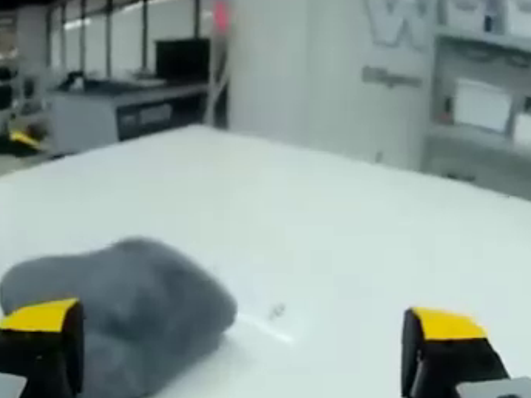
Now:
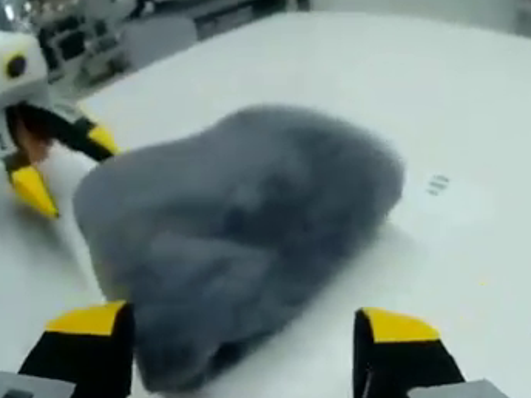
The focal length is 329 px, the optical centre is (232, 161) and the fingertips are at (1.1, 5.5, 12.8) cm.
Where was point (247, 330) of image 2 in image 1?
[117, 396]
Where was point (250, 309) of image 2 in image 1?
[118, 381]
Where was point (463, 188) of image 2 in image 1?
[296, 315]
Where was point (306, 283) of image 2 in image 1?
[158, 371]
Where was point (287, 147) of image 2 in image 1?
[156, 276]
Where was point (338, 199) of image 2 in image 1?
[187, 321]
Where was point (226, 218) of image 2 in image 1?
[107, 320]
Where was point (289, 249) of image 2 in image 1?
[149, 347]
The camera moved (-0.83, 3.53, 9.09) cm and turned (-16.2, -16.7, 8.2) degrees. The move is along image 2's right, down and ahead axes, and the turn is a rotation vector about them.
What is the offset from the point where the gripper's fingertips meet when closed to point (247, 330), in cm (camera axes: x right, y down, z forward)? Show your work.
Same point in image 1: (117, 396)
Lens distortion: too large to triangulate
Depth by eye ≈ 13.7 cm
Right of the camera ≈ 0.7 cm
Down from the camera ≈ 7.8 cm
From the fingertips = (right, down, depth) - fingertips = (0.7, 7.8, 13.7) - (1.1, 5.5, 12.8) = (-0.4, 2.3, 0.9) cm
Is that point where the fingertips would close? no
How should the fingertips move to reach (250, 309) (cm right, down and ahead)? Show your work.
Same point in image 1: (118, 381)
Lens distortion: too large to triangulate
Depth by eye ≈ 13.9 cm
Right of the camera ≈ 0.8 cm
Down from the camera ≈ 6.7 cm
From the fingertips = (right, down, depth) - fingertips = (0.8, 6.7, 13.9) - (1.1, 5.5, 12.8) = (-0.3, 1.2, 1.1) cm
Is that point where the fingertips would close? maybe
